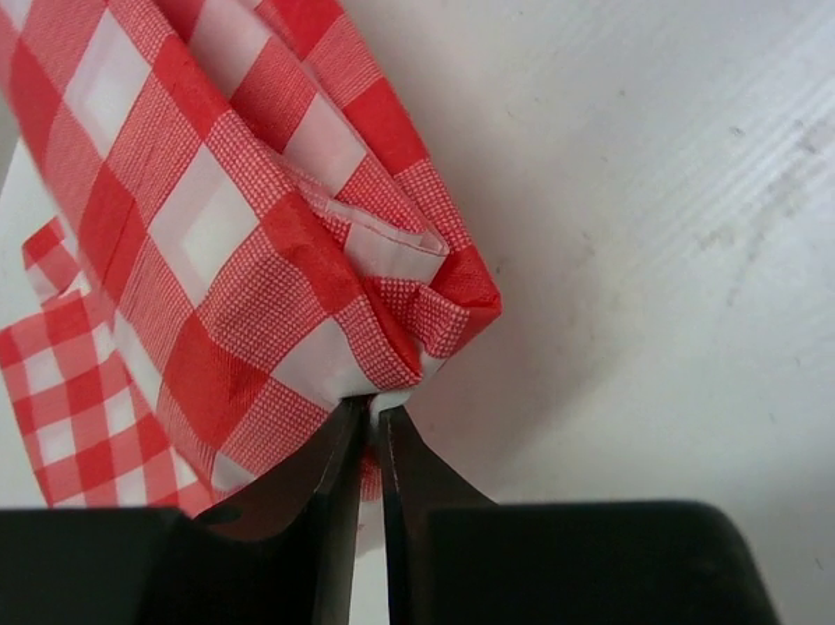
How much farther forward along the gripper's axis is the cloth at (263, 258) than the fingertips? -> 2.5 centimeters.
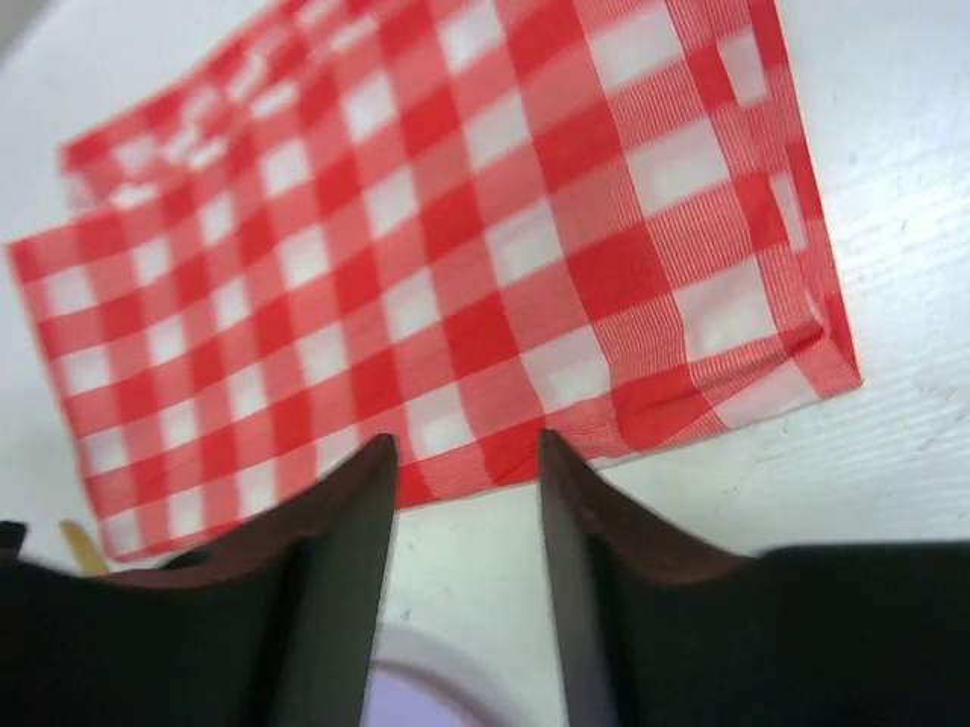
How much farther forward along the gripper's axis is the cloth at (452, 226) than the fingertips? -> 13.9 centimeters.
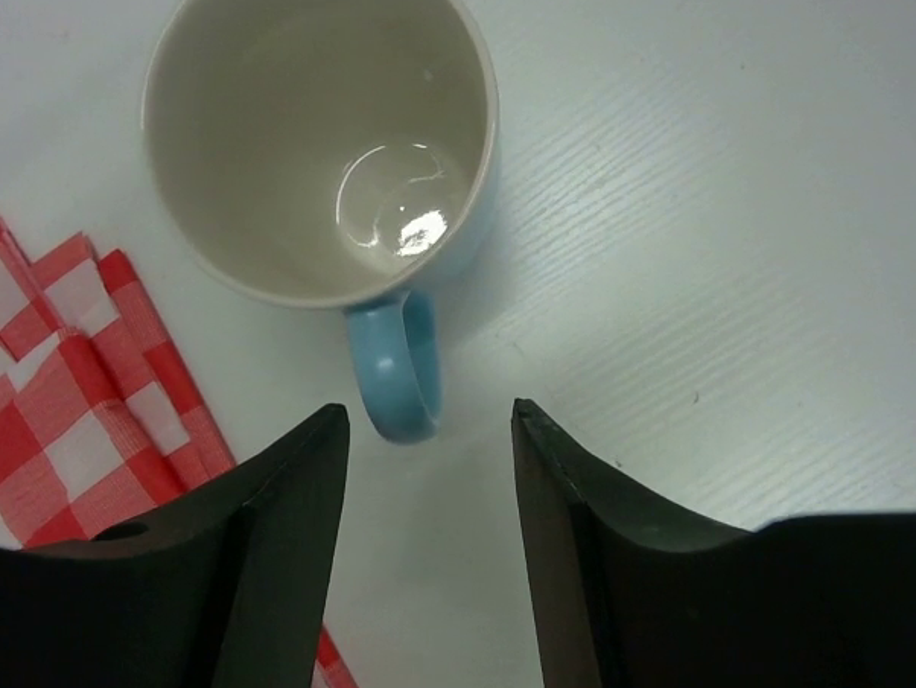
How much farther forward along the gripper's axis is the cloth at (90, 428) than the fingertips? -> 4.2 centimeters.
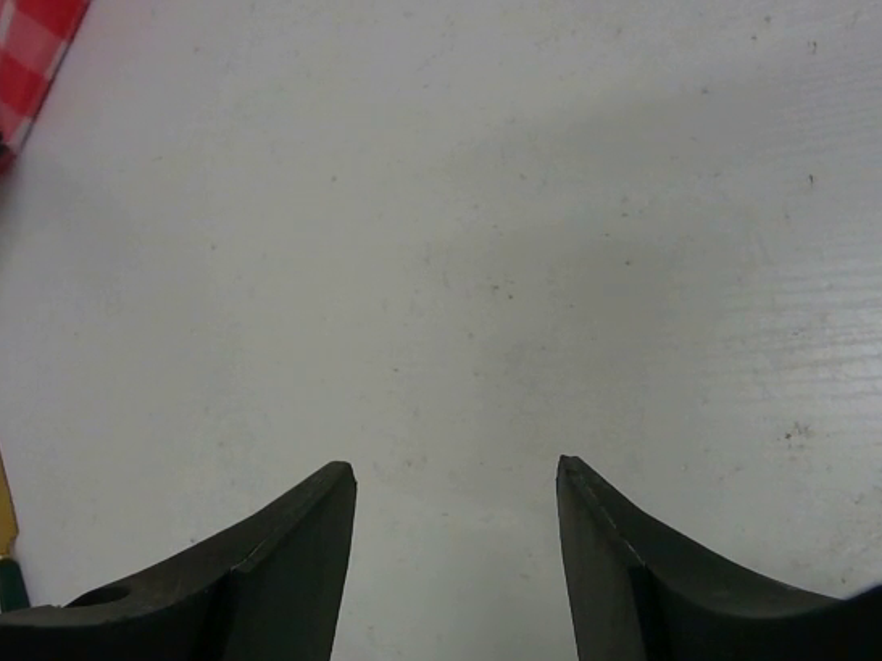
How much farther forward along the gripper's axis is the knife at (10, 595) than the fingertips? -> 6.3 centimeters.
